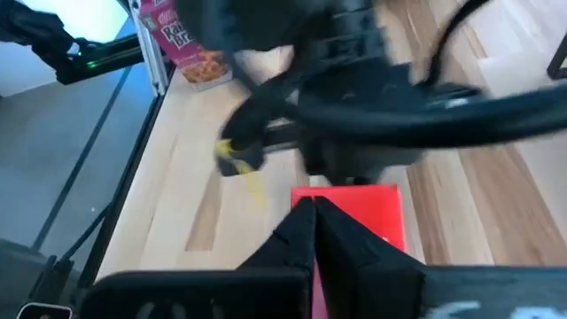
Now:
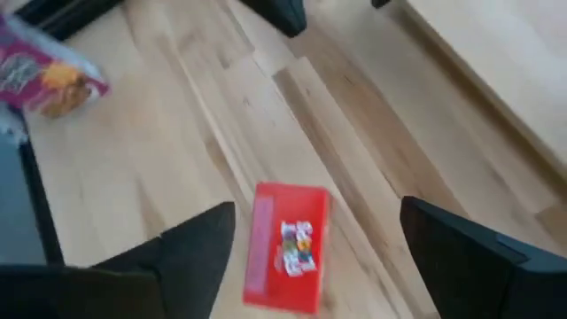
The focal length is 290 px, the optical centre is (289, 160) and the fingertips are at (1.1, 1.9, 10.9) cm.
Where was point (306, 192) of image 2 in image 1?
[373, 189]
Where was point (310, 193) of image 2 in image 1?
[377, 190]
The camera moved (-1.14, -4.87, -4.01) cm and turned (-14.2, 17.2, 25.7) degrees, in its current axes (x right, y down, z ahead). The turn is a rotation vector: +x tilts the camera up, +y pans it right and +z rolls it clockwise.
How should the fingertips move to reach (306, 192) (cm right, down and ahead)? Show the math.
In image 1: (373, 189)
Lens distortion: small
With the camera's turn undone = (373, 189) rotated by (14.2, -17.2, -25.7) degrees = (275, 99)
Shift in y = 99 − 192 = -93 px
Pixels from centre = 99 − 160 = -61 px
Depth = (focal length × move down − pixels from centre × move ahead) ÷ shift = (290 × (-4.87) − (-61) × (-4.01)) ÷ (-93) = (-1412.3 − 244.61) ÷ (-93) = -1656.91 ÷ (-93) = 17.8 cm
Right of the camera = (x − centre x) × depth ÷ focal length = (306 − 289) × 17.8 ÷ 290 = 1.0 cm
Down from the camera = (y − centre y) × depth ÷ focal length = (192 − 160) × 17.8 ÷ 290 = 2.0 cm
From the fingertips = (right, down, depth) − fingertips = (1.0, 2.0, 17.8) − (1.1, 1.9, 10.9) = (-0.1, 0.1, 6.9) cm
Would the fingertips close on that exact spot? no
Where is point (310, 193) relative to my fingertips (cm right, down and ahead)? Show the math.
In image 1: (377, 190)
Lens distortion: small
With the camera's turn undone = (377, 190) rotated by (14.2, -17.2, -25.7) degrees = (279, 99)
Shift in y = 99 − 193 = -94 px
Pixels from centre = 99 − 160 = -61 px
Depth = (focal length × move down − pixels from centre × move ahead) ÷ shift = (290 × (-4.87) − (-61) × (-4.01)) ÷ (-94) = (-1412.3 − 244.61) ÷ (-94) = -1656.91 ÷ (-94) = 17.6 cm
Right of the camera = (x − centre x) × depth ÷ focal length = (310 − 289) × 17.6 ÷ 290 = 1.3 cm
Down from the camera = (y − centre y) × depth ÷ focal length = (193 − 160) × 17.6 ÷ 290 = 2.0 cm
From the fingertips = (right, down, depth) − fingertips = (1.3, 2.0, 17.6) − (1.1, 1.9, 10.9) = (0.2, 0.1, 6.7) cm
Would the fingertips close on that exact spot? no
